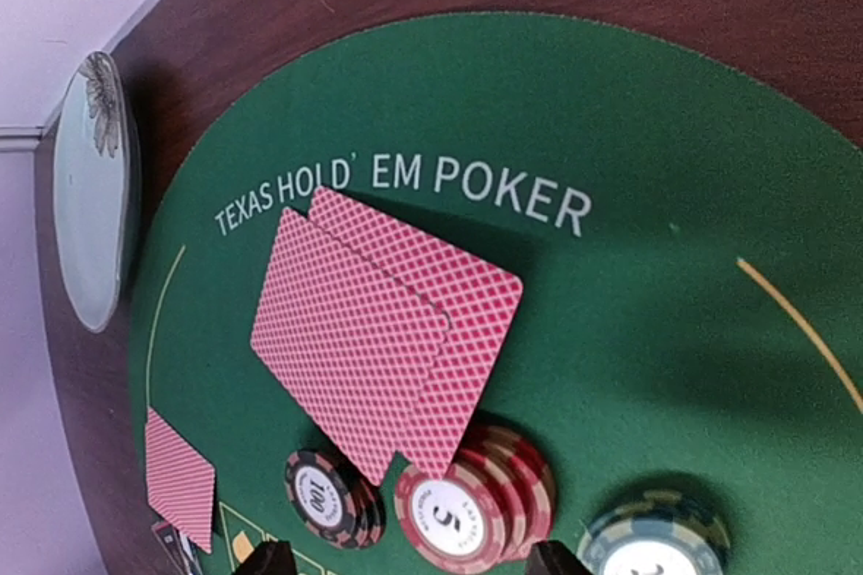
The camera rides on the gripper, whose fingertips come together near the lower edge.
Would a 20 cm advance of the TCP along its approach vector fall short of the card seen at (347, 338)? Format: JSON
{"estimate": false}

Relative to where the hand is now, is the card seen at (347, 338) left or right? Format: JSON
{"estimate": "left"}

